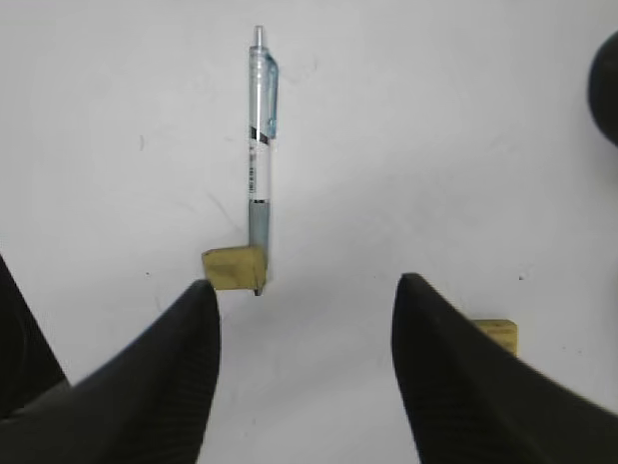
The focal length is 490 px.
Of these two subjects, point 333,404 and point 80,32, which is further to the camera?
point 333,404

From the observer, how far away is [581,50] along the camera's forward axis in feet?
0.88

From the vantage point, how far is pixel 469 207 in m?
0.28

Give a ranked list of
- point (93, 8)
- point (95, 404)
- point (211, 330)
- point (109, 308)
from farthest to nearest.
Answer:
point (109, 308)
point (93, 8)
point (211, 330)
point (95, 404)

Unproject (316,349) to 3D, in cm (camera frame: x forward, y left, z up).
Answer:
(28.6, -0.5, -6.8)

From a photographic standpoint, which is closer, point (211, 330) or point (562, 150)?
point (211, 330)

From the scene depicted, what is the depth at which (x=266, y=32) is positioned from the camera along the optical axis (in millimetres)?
257

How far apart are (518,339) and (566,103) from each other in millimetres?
138

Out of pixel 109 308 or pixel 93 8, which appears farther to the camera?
pixel 109 308

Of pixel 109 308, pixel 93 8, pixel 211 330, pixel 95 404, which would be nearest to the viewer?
pixel 95 404

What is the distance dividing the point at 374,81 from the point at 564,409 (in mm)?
222

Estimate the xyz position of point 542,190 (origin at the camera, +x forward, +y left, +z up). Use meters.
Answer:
(0.279, -0.133, 0.024)

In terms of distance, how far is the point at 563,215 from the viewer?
28.2 centimetres

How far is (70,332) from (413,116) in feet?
0.73

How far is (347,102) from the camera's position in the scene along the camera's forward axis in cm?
26.4

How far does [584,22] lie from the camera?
26.7 cm

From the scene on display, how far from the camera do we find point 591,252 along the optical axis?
11.27 inches

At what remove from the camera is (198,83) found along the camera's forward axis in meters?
0.26

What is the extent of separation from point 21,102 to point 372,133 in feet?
0.61

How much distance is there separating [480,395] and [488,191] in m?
0.22

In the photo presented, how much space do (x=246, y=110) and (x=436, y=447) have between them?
20.7 centimetres

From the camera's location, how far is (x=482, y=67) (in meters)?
0.27

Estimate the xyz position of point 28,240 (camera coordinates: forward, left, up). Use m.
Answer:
(0.267, 0.150, -0.004)
